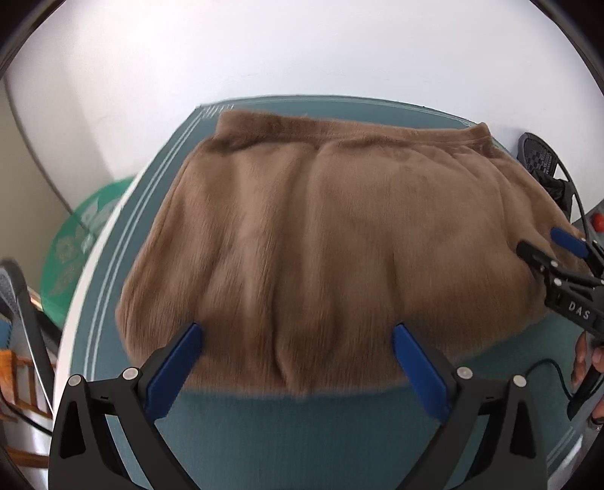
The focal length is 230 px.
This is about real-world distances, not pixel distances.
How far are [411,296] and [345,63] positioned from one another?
512 mm

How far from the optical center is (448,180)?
0.179 meters

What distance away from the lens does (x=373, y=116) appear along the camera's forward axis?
1.237 feet

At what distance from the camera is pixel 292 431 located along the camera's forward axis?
10.6 centimetres

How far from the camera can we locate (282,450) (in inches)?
3.88

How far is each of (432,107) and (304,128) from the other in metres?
0.449

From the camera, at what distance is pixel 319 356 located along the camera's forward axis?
10.5cm

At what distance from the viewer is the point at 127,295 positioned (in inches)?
4.48

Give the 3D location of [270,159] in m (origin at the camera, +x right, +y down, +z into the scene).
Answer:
(-0.026, -0.085, 0.193)

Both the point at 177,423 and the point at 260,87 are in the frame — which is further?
the point at 260,87

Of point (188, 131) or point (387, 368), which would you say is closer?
point (387, 368)

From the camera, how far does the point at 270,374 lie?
104mm

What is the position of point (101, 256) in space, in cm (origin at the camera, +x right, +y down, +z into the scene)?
(-21.1, 0.2, 18.1)

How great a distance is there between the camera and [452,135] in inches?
9.37

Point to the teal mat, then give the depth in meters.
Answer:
[287,445], 0.101 meters

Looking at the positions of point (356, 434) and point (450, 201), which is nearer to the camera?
point (356, 434)

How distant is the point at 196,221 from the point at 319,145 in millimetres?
146

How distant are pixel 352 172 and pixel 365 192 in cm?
2.7
